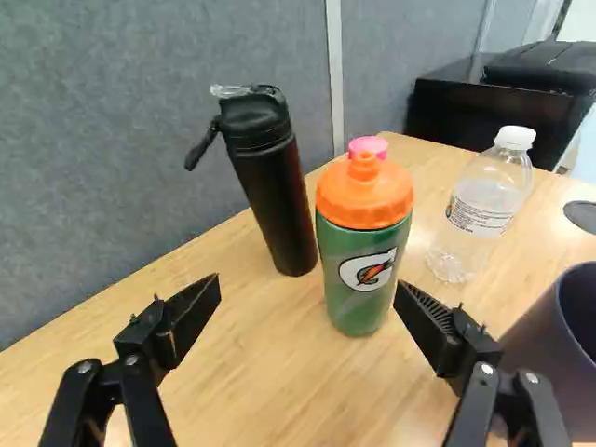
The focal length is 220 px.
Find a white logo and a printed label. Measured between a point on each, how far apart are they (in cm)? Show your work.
White logo: pixel (368, 270), depth ≈ 17.4 cm
Printed label: pixel (477, 219), depth ≈ 23.4 cm
Difference across the image ≈ 14.0 cm
Depth difference = 23.4 − 17.4 = 6.0 cm
Straight-line distance = √(difference across the image² + depth difference²) = √(14.0² + 6.0²) = 15.2 cm
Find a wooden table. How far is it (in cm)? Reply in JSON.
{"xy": [252, 373], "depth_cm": 26.3}
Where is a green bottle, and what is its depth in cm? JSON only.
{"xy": [358, 312], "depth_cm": 22.9}
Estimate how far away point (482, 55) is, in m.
0.87
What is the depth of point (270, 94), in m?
0.20
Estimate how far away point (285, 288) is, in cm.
34.3
